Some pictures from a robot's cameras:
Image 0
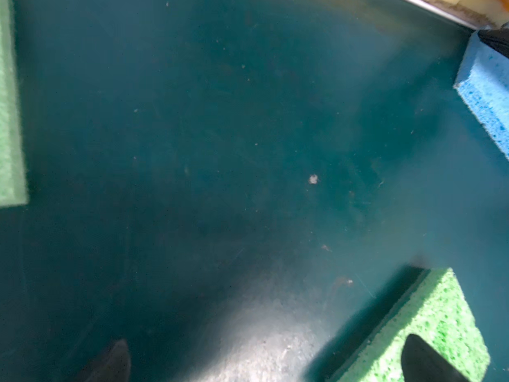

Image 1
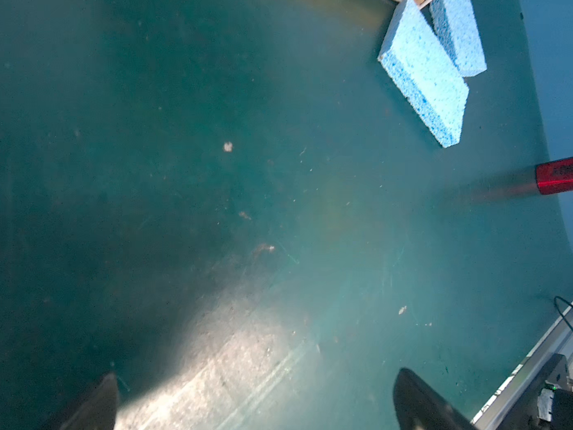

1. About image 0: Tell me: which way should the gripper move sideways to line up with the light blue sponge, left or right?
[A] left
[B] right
B
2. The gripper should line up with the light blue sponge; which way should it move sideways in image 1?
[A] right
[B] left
A
